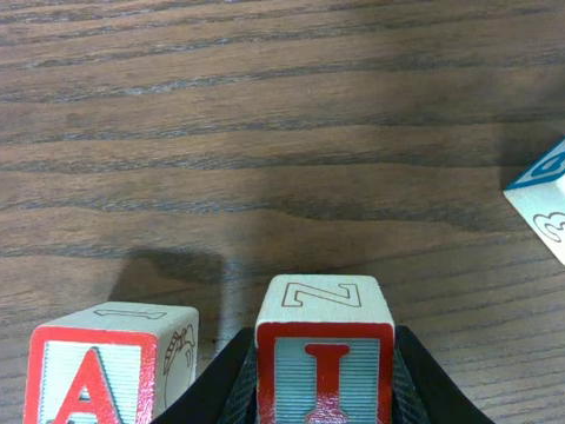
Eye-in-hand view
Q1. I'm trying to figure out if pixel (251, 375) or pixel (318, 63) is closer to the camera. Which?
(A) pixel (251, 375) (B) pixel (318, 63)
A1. (A)

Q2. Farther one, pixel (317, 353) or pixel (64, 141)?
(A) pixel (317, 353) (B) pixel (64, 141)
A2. (B)

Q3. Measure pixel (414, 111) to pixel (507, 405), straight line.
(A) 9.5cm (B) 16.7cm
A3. (A)

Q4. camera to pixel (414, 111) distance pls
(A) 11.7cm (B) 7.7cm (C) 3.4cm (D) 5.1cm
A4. (A)

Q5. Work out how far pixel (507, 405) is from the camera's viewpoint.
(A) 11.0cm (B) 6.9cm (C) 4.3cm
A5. (A)

